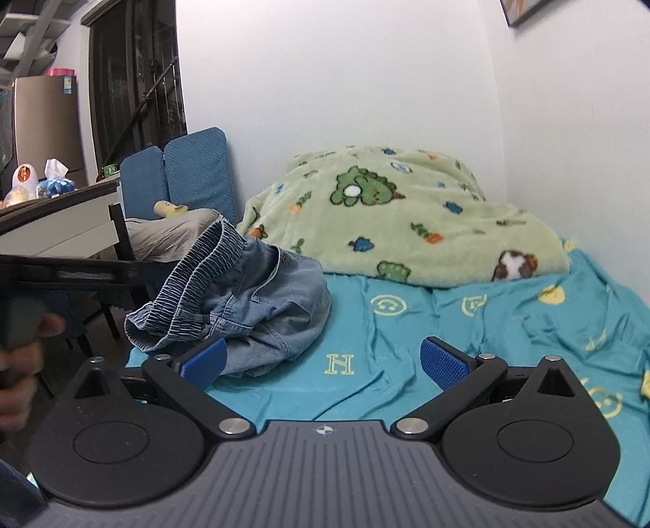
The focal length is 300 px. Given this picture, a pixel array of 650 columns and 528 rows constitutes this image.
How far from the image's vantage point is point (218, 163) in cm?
123.7

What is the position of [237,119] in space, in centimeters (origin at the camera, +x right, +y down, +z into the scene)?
(-40.4, -65.6, 121.9)

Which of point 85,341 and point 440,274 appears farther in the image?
point 85,341

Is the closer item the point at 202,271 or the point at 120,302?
the point at 202,271

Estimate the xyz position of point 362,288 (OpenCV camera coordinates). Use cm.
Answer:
(7.2, 4.8, 59.1)

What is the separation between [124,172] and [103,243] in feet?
2.761

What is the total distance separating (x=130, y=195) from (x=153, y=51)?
895 millimetres

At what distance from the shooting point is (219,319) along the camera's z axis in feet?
1.203

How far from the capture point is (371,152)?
99.9 cm

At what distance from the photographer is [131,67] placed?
124.9 centimetres

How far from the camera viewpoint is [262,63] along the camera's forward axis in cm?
110.7

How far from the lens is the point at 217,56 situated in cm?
111.4

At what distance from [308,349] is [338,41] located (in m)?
1.222

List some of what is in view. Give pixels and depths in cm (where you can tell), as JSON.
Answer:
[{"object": "green cartoon-print blanket", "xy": [406, 215], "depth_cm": 69.6}, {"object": "blue quilted chair", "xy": [191, 175], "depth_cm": 125.2}, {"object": "teal bed sheet", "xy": [467, 349]}]

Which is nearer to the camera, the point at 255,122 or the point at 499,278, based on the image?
the point at 499,278

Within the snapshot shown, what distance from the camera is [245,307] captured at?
39.1 cm

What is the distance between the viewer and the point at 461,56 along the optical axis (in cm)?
95.9

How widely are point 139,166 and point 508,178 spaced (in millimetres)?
1725
